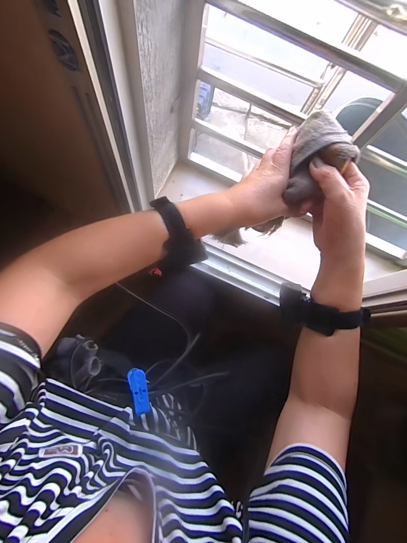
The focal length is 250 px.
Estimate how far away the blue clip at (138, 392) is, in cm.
31.6
